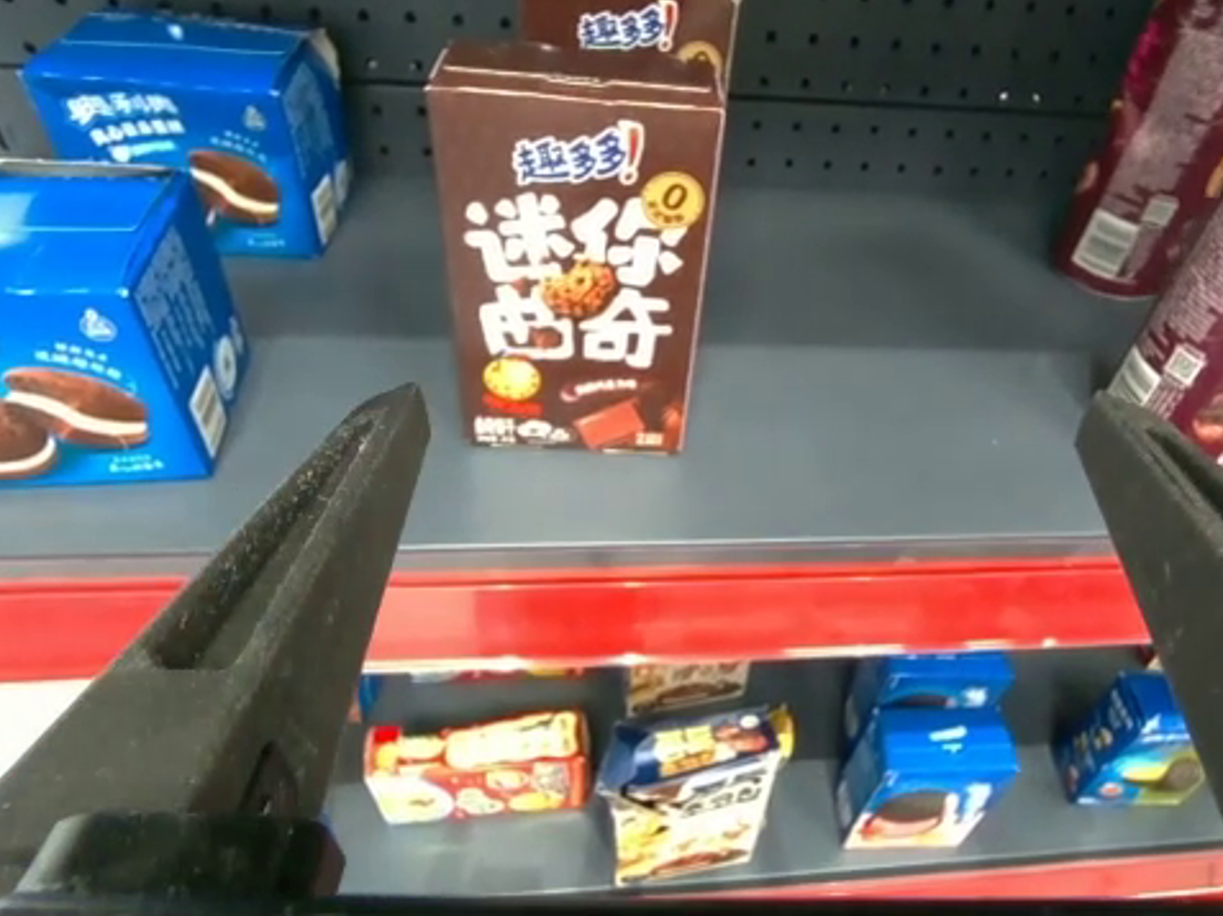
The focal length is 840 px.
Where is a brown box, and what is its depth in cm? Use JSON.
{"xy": [575, 134], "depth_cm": 25.9}
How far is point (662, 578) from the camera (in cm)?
32.1
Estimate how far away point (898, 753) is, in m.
0.607
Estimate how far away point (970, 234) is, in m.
0.516
